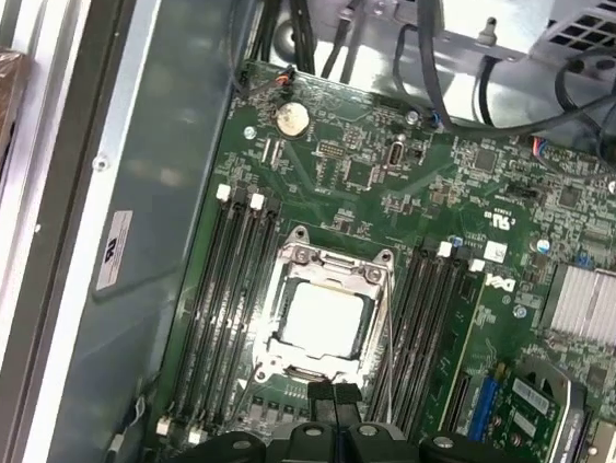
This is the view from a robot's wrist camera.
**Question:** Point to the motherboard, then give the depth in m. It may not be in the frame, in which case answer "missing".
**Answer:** column 485, row 185, 0.274 m

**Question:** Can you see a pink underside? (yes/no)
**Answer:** no

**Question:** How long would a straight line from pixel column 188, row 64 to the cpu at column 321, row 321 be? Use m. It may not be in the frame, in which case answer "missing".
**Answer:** 0.164 m

